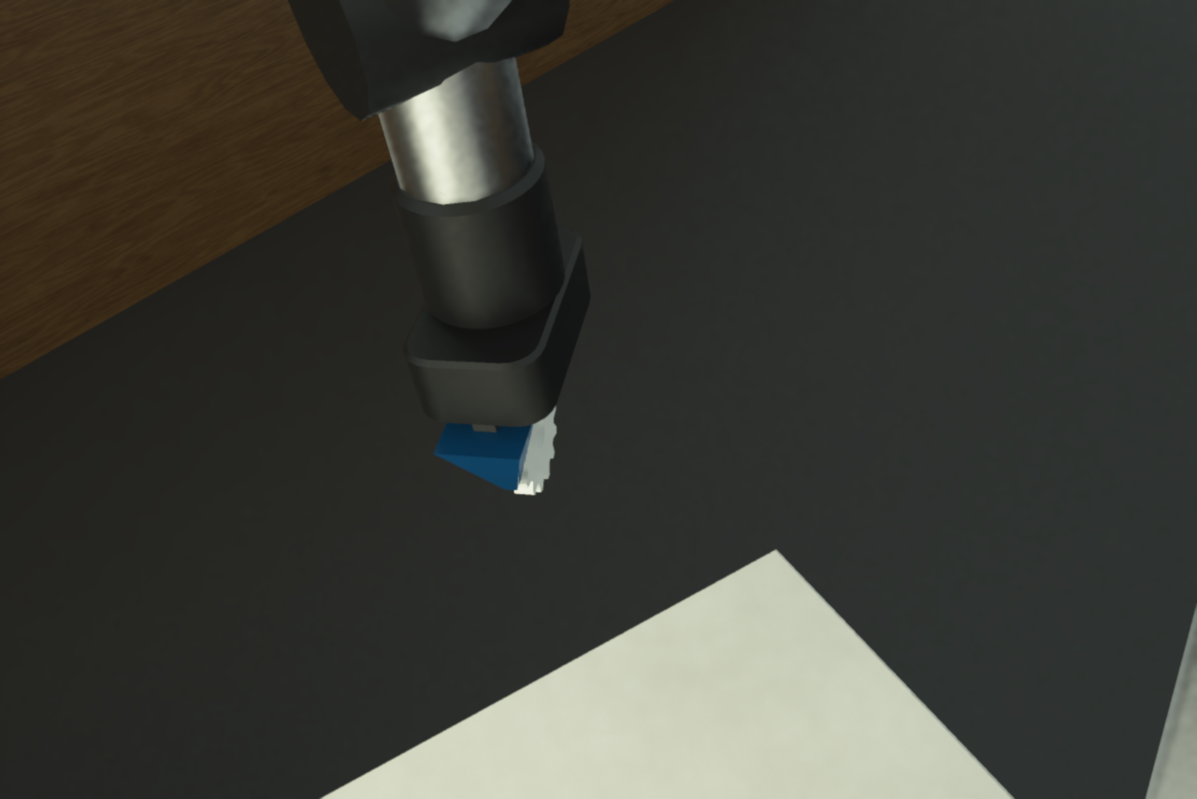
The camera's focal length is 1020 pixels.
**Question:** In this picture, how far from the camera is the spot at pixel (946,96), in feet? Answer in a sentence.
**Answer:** It's about 8.8 feet away.

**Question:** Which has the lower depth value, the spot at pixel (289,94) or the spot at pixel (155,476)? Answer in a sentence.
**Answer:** That's the spot at pixel (155,476).

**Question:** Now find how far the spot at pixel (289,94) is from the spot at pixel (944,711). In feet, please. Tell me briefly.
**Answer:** Best guess: 7.5 feet.

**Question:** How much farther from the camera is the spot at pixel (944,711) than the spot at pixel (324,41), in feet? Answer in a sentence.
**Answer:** The gap is 3.3 feet.

